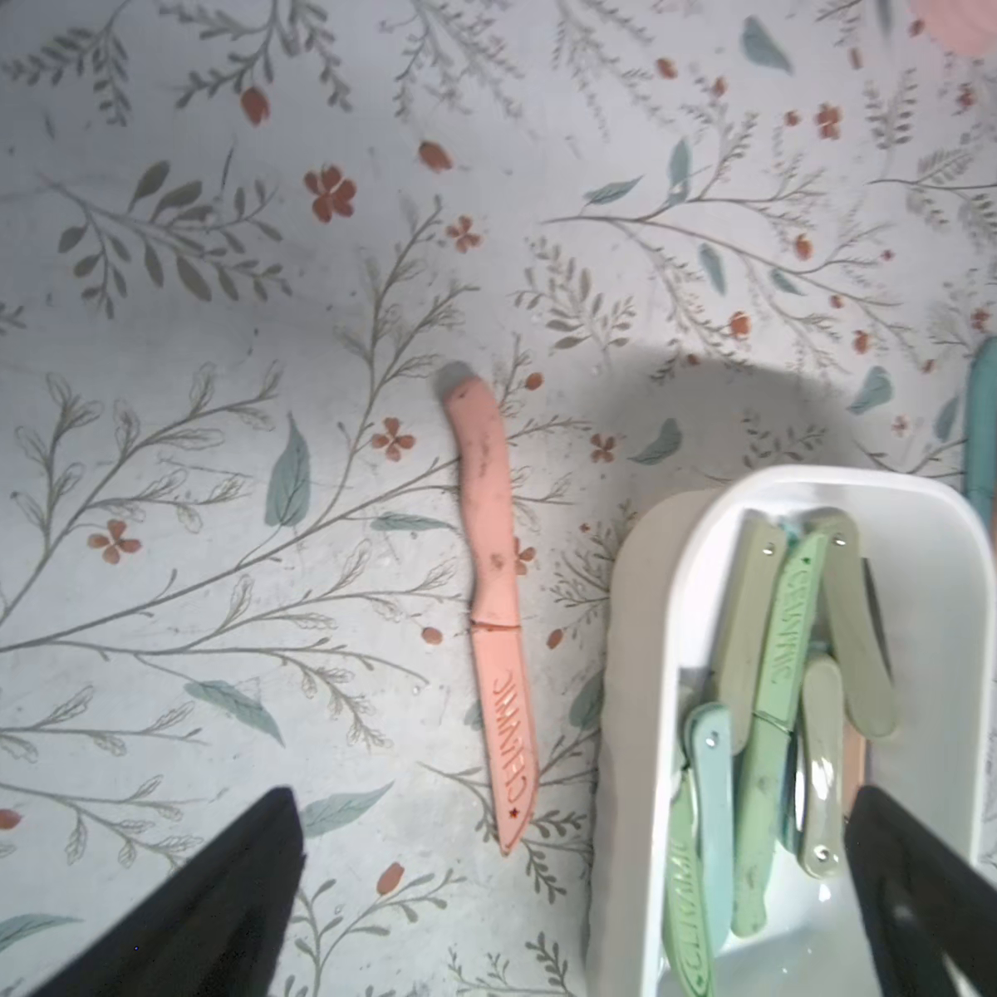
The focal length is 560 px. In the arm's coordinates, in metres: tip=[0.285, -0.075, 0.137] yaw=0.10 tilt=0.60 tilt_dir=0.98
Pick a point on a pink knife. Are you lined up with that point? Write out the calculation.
Pink knife: at (495, 621)
Going straight down, the gripper lands at: (439, 635)
Error right in the picture: about 0.020 m
Error up in the picture: about 0.004 m
Picture right, in the arm's axes = (cos(yaw), sin(yaw)) = (cos(0.10), sin(0.10)) = (0.995, 0.100)
Picture up, in the arm's axes = (-sin(yaw), cos(yaw)) = (-0.100, 0.995)
Move = error right * picture right + error up * picture up = 0.020 * (0.995, 0.100) + 0.004 * (-0.100, 0.995) = (0.019, 0.006) m
Goal = tip + move = (0.285, -0.075) + (0.019, 0.006) = (0.304, -0.069) m
Distance to move = sqrt(0.019^2 + 0.006^2) = 0.01992 m
Lined up (within 0.02 m)? 0.01992 < 0.02, so yes
